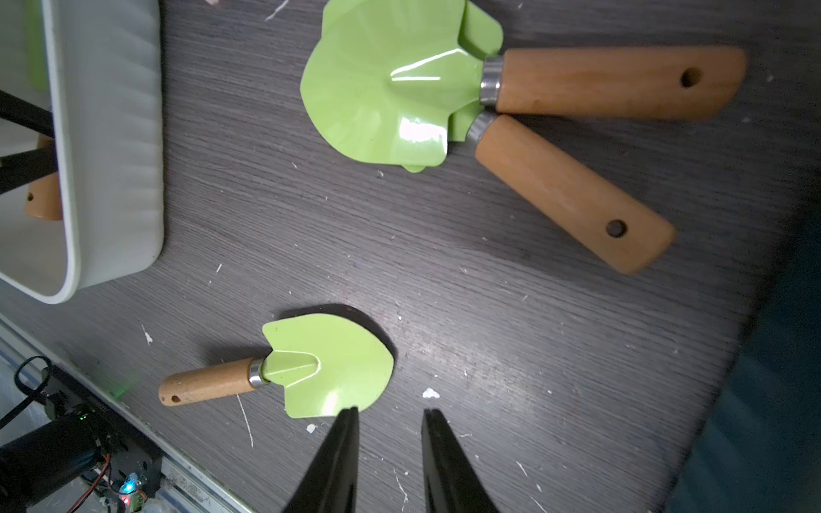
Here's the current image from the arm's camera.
Swiping the shovel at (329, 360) toward the gripper: left or right, from the camera's view? -> Right.
Would taping a card over the right half of the image leave the white tray at (115, 187) mostly uncovered? -> Yes.
If a hook dragged the white tray at (115, 187) horizontally until it lined up with the picture's centre, would it move right or left? -> Right.
